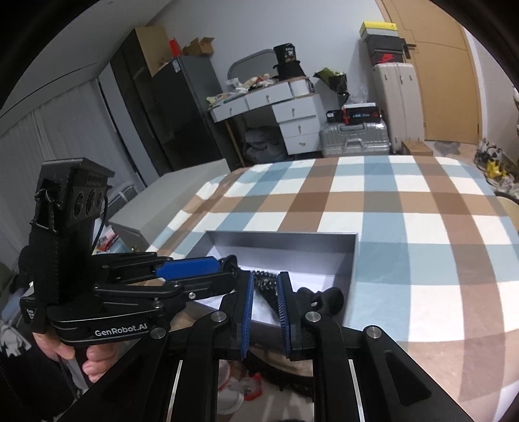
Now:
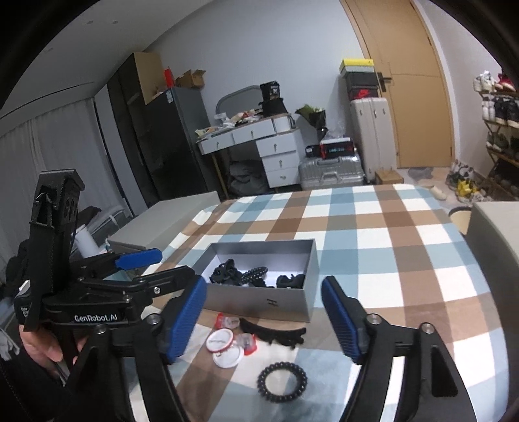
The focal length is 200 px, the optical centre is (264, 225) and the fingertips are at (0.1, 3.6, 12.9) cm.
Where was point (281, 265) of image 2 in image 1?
[304, 265]
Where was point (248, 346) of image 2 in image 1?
[250, 392]
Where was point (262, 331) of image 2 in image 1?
[271, 374]
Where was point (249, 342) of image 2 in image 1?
[251, 388]
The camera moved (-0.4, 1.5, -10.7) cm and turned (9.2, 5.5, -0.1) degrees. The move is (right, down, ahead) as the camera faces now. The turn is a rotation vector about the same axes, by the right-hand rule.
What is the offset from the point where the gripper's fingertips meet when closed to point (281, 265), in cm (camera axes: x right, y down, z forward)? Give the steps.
In image 1: (304, 265)
Lens distortion: small
With the camera's turn undone = (304, 265) rotated by (-9.2, -5.5, 0.1) degrees = (286, 299)
Shift in y = 299 - 265 = 34 px
Pixels from centre = 299 - 225 = 74 px
Depth = (focal length · move down - pixels from centre · move ahead) / shift = (200 · 1.5 - 74 · (-10.7)) / 34 = (300 - (-791.8)) / 34 = 1091.8 / 34 = 32.1 cm
Right of the camera = (x - centre x) · depth / focal length = (281 - 264) · 32.1 / 200 = 2.7 cm
Down from the camera = (y - centre y) · depth / focal length = (265 - 225) · 32.1 / 200 = 6.4 cm
From the fingertips = (right, down, depth) - fingertips = (2.7, 6.4, 32.1) - (0.1, 3.6, 12.9) = (2.6, 2.8, 19.2) cm
Would the fingertips close on that exact spot? no
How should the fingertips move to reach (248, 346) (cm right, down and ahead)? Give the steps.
In image 1: (250, 392)
Lens distortion: too large to triangulate
Estimated depth ≈ 20.6 cm
Right of the camera ≈ -2.0 cm
Down from the camera ≈ 14.3 cm
From the fingertips = (right, down, depth) - fingertips = (-2.0, 14.3, 20.6) - (0.1, 3.6, 12.9) = (-2.1, 10.7, 7.7) cm
Would the fingertips close on that exact spot? no
